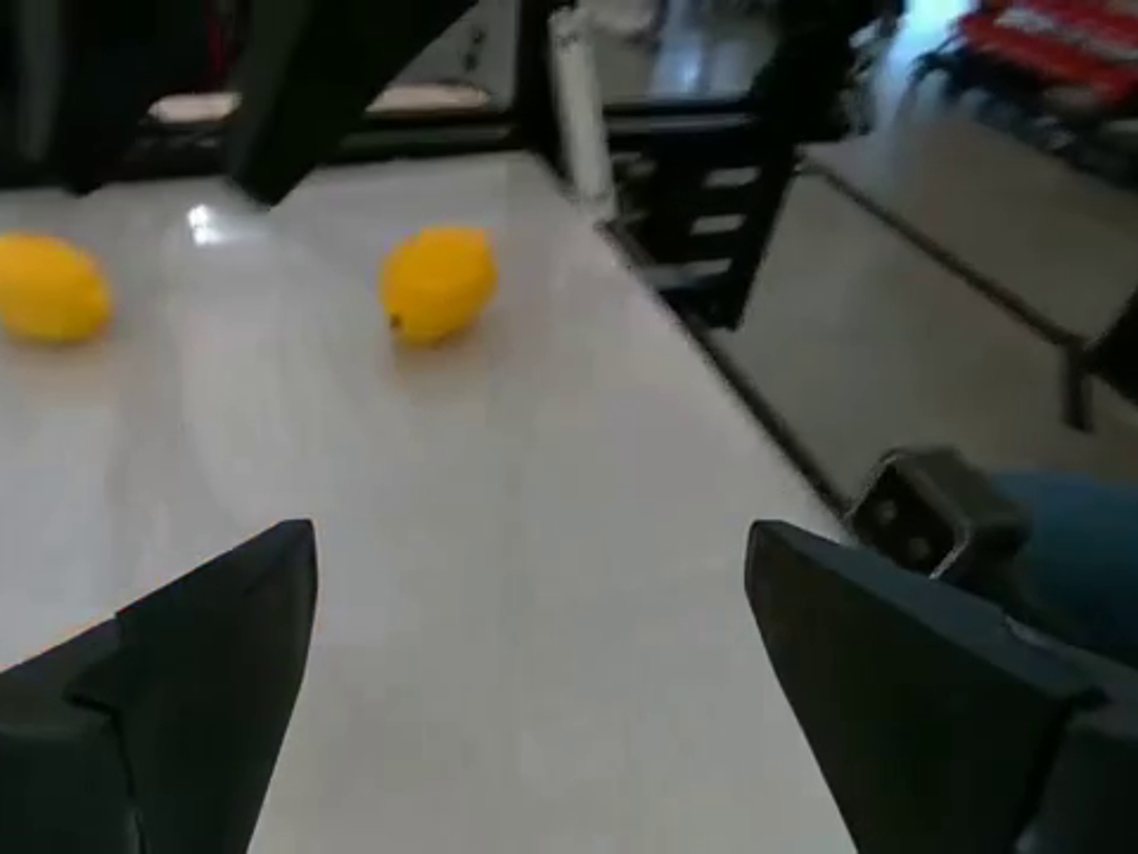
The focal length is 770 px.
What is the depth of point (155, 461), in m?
0.328
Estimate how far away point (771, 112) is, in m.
0.623
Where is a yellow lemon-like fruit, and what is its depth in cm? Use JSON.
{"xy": [36, 283], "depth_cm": 36.4}
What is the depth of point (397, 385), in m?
0.373
